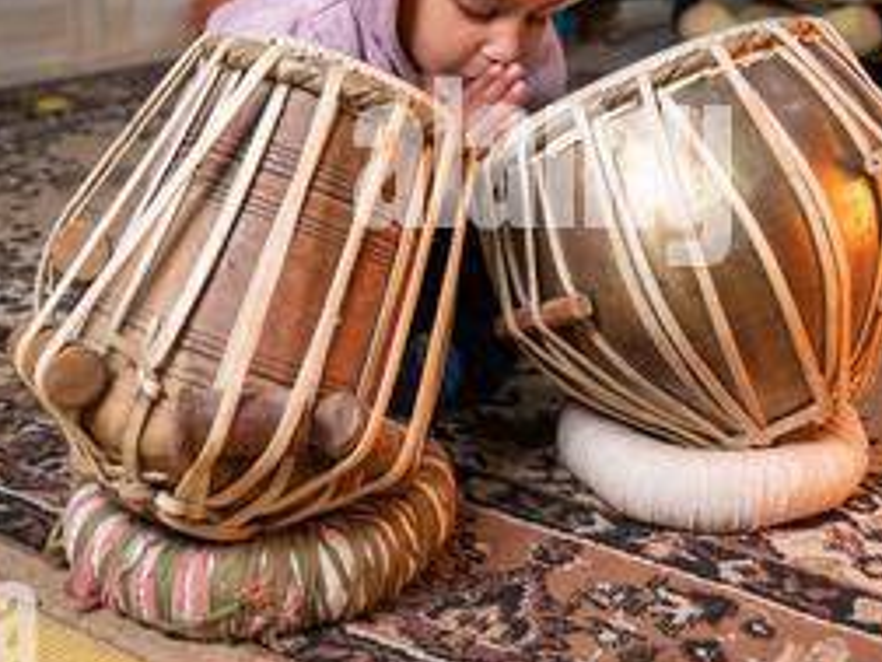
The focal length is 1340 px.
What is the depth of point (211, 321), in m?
0.81
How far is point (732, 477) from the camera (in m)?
0.97
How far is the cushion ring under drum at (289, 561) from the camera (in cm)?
82.7
